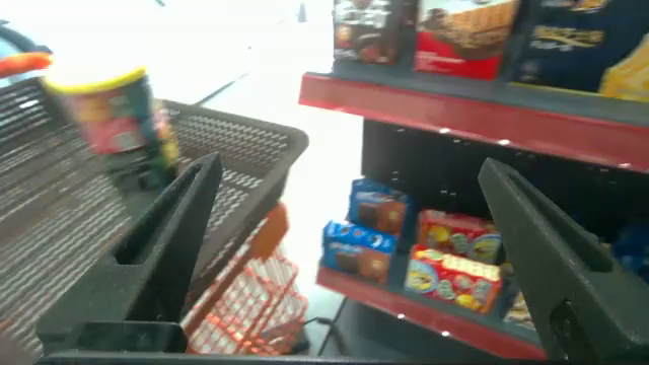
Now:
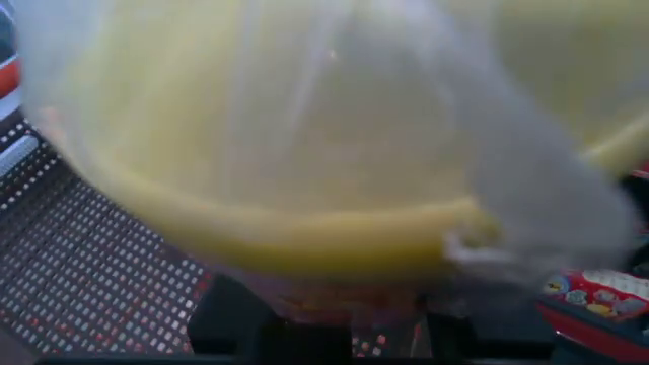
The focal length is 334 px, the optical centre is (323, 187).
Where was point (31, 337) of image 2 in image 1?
out of view
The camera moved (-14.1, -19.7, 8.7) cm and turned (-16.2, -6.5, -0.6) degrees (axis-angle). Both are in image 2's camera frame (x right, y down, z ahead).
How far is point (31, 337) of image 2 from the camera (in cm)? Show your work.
Same point in image 1: out of view, so can't triangulate
Depth by eye ≈ 32.3 cm
